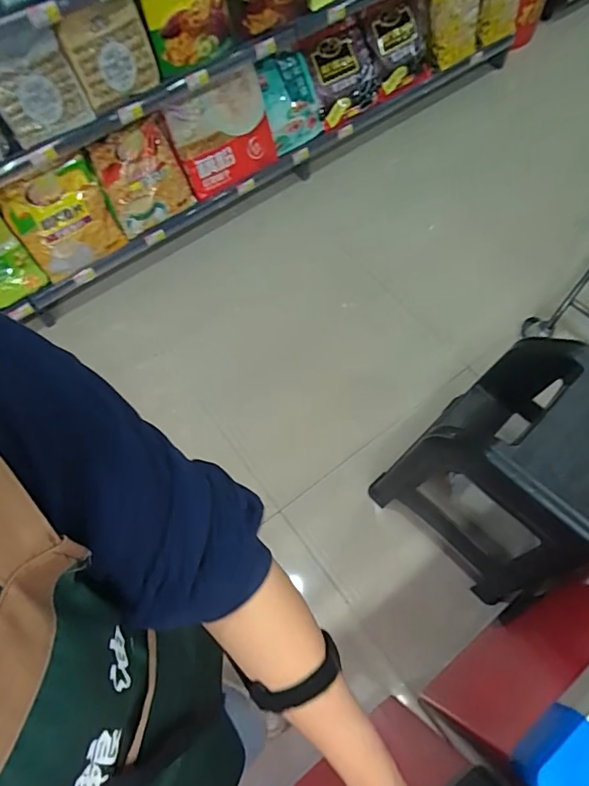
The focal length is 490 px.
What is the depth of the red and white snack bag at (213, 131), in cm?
158.4
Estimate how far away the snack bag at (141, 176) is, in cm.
149.9
